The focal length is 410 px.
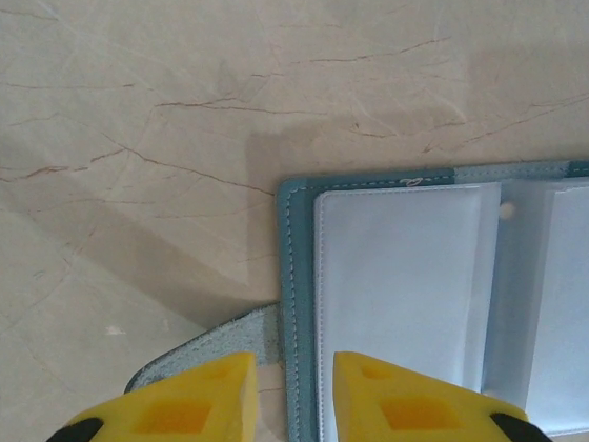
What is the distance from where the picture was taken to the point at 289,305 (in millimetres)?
136

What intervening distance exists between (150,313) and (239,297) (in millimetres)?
28

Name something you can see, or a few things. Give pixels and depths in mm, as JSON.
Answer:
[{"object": "open card holder", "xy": [403, 312], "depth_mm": 140}]

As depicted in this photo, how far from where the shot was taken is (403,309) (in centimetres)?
14.0

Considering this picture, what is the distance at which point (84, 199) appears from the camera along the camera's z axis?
118 mm

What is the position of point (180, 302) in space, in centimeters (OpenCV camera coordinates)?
(-3.6, 2.6, 13.1)

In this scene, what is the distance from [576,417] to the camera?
0.152 meters

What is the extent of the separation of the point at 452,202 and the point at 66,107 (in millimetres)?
118

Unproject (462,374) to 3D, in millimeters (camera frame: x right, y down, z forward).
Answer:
(60, 54, 147)

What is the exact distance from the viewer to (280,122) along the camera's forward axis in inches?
4.82

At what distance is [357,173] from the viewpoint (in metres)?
0.130

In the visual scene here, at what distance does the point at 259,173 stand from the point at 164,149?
1.11 inches

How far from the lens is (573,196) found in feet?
0.432

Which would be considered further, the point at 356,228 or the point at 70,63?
the point at 356,228

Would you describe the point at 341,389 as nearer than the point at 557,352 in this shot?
Yes

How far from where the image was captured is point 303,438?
0.493 ft

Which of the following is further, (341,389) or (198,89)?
(198,89)

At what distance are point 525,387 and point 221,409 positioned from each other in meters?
0.126
